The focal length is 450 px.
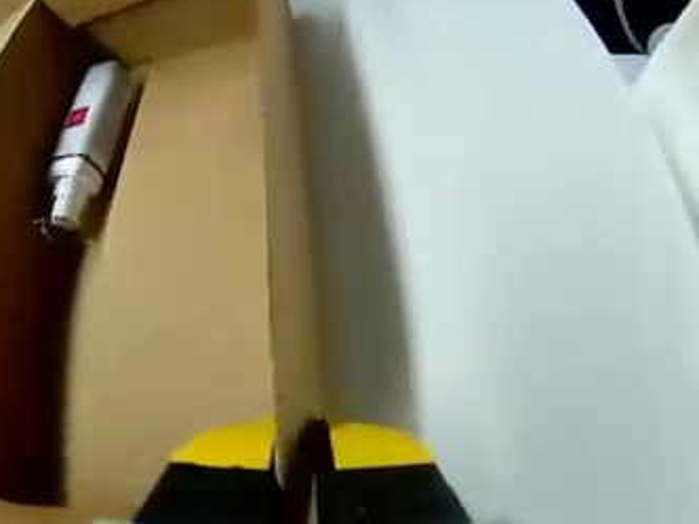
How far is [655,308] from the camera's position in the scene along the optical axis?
0.16m

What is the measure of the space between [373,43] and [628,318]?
0.21m

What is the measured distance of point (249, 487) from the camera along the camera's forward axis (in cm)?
8.0

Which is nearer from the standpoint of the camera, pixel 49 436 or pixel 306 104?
pixel 49 436

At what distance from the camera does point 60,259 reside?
0.21 m

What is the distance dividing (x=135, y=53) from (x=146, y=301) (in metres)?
0.18

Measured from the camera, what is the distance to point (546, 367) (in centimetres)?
16.4

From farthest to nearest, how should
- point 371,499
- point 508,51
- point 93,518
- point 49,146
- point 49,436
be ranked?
1. point 508,51
2. point 49,146
3. point 49,436
4. point 93,518
5. point 371,499

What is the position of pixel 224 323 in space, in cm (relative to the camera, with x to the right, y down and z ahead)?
(-5.3, 2.7, 18.3)

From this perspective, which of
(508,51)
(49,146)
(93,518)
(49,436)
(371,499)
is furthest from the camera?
(508,51)

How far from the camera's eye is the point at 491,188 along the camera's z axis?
0.20m

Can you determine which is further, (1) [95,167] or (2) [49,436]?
(1) [95,167]

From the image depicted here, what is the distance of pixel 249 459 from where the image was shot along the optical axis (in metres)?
0.09

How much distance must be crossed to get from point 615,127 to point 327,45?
0.18m

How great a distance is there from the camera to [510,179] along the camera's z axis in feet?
0.65

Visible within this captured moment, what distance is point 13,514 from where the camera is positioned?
10.3 centimetres

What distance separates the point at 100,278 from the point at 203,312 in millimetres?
65

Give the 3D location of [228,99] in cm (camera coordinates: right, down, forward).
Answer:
(-6.8, -9.3, 23.7)

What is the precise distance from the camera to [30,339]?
0.18 metres

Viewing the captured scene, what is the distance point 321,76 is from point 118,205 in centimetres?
13.7

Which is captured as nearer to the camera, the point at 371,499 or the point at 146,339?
the point at 371,499

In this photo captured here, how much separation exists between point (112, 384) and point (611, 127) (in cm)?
28.1

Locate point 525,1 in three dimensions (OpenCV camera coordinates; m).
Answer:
(0.126, -0.173, 0.248)
